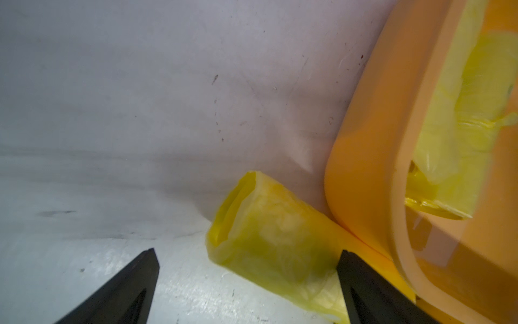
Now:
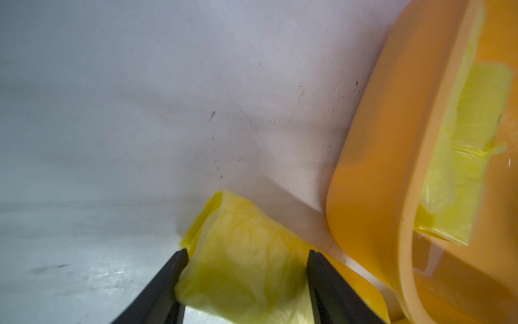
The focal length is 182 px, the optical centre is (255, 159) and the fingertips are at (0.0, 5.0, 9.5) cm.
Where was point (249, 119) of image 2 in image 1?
[251, 85]
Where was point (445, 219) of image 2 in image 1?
[448, 191]
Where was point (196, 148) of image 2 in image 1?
[199, 110]
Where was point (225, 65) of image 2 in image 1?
[229, 30]
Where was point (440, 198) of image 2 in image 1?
[442, 165]
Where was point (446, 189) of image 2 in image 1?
[447, 155]
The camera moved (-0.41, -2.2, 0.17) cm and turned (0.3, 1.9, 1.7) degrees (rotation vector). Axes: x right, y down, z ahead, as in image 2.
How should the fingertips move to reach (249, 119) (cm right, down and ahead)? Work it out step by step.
Same point in image 1: (251, 85)
Lens distortion: small
Corrected for the turn = (251, 85) rotated by (-0.3, -1.9, -1.7) degrees = (243, 86)
Shift in y = 86 - 119 = -33 px
Pixels from centre = 86 - 159 = -73 px
Depth = (focal length · move down - pixels from centre · move ahead) / shift = (182 · (-2.2) - (-73) · 0.17) / (-33) = (-400.4 - (-12.41)) / (-33) = -387.99 / (-33) = 11.8 cm
Right of the camera ≈ -0.4 cm
Down from the camera ≈ -2.4 cm
Offset = (right, down, depth) - fingertips = (-0.4, -2.4, 11.8) - (0.0, 5.0, 9.5) = (-0.4, -7.4, 2.3) cm
If I closed now, would that point be between the fingertips? no
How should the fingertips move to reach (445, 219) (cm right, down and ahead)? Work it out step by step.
Same point in image 1: (448, 191)
Lens distortion: small
Corrected for the turn = (448, 191) rotated by (-0.3, -1.9, -1.7) degrees = (437, 185)
Shift in y = 185 - 219 = -34 px
Pixels from centre = 185 - 159 = 26 px
Depth = (focal length · move down - pixels from centre · move ahead) / shift = (182 · (-2.2) - 26 · 0.17) / (-34) = (-400.4 - 4.42) / (-34) = -404.82 / (-34) = 11.9 cm
Right of the camera ≈ 12.4 cm
Down from the camera ≈ 3.7 cm
Offset = (right, down, depth) - fingertips = (12.4, 3.7, 11.9) - (0.0, 5.0, 9.5) = (12.4, -1.3, 2.4) cm
If I closed now, would that point be between the fingertips? no
